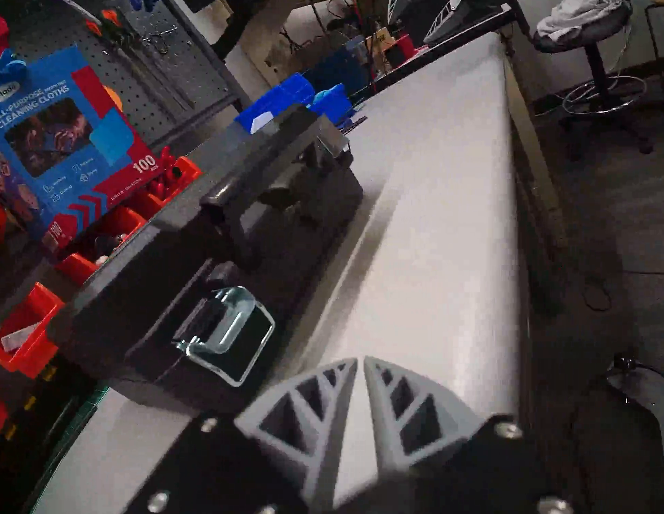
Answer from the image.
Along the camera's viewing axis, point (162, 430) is 0.24 m out.
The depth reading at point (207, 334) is 0.17 m.
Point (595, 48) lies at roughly 1.31 m from the camera.
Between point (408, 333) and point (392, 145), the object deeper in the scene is point (392, 145).
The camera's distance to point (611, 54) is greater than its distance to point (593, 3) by 0.54 m.
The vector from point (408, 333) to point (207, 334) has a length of 0.10 m.
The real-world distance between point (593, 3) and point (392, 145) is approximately 1.60 m.
